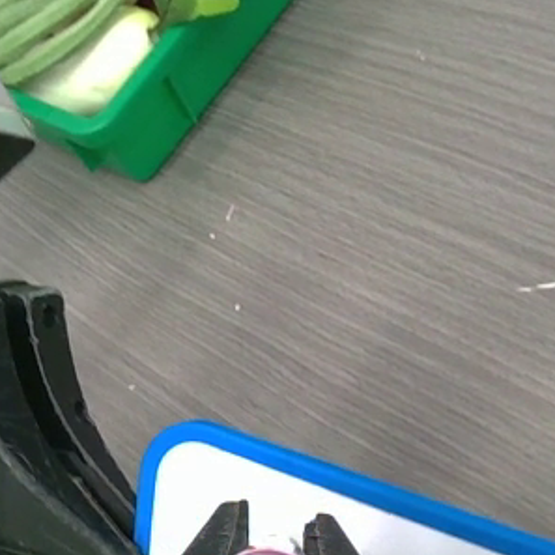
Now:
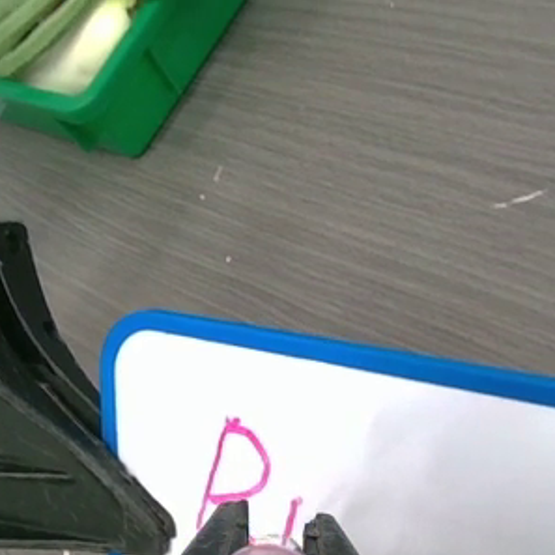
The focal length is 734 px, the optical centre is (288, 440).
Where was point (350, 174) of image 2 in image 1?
[370, 233]
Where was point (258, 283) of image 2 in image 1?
[268, 337]
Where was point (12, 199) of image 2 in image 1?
[5, 207]
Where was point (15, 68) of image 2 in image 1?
[23, 77]
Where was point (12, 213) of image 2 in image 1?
[4, 224]
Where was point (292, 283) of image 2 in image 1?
[303, 342]
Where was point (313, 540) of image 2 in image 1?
on the gripper
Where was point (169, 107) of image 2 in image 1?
[182, 134]
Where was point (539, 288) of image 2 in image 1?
out of view
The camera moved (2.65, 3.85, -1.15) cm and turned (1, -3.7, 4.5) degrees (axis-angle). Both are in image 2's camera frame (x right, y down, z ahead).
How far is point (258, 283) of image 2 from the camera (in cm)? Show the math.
Same point in image 1: (268, 337)
Lens distortion: small
Corrected for the turn = (268, 337) rotated by (-1, 3.7, -4.5) degrees = (308, 350)
Disparity in y = 350 − 283 = 67 px
Pixels from centre = 350 − 440 = -90 px
Depth = (focal length × move down − pixels from centre × move ahead) ÷ disparity = (734 × 3.85 − (-90) × (-1.15)) ÷ 67 = (2825.9 − 103.5) ÷ 67 = 2722.4 ÷ 67 = 40.6 cm
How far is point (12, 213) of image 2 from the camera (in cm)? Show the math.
Same point in image 1: (4, 224)
Lens distortion: small
Corrected for the turn = (4, 224) rotated by (-1, 3.7, -4.5) degrees = (43, 263)
Disparity in y = 263 − 213 = 50 px
Pixels from centre = 263 − 440 = -177 px
Depth = (focal length × move down − pixels from centre × move ahead) ÷ disparity = (734 × 3.85 − (-177) × (-1.15)) ÷ 50 = (2825.9 − 203.55) ÷ 50 = 2622.35 ÷ 50 = 52.4 cm
